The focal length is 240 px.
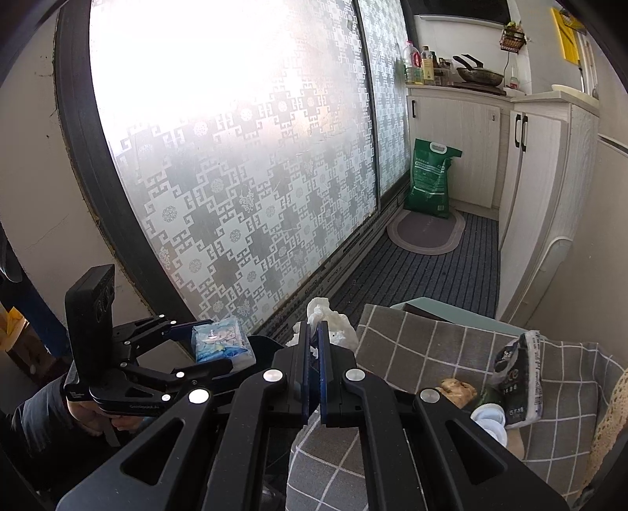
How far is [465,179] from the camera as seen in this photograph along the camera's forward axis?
1.106 meters

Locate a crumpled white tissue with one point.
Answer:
(329, 317)

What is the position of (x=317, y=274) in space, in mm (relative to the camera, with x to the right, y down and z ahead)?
(14, 30, 801)

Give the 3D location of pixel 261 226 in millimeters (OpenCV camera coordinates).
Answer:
(-121, -90, 550)

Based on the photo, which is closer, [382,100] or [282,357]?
[282,357]

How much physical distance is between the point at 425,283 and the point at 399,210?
1.919 feet

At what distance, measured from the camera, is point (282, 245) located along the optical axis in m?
0.628

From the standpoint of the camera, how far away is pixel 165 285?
1.245 feet

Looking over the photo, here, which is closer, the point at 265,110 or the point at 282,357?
the point at 282,357

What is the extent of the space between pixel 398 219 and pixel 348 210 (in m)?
0.475

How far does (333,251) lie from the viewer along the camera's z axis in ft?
2.825

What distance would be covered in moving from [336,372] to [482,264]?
1079 mm

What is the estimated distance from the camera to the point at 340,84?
61.1cm

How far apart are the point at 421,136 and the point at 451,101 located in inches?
11.29

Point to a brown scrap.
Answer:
(457, 391)

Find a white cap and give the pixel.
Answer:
(488, 422)

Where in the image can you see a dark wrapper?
[522, 377]

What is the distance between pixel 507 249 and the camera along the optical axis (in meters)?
0.699

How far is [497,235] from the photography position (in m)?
1.003

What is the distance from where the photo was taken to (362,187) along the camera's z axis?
2.988ft

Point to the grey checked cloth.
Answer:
(431, 338)

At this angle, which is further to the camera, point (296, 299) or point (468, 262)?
point (468, 262)
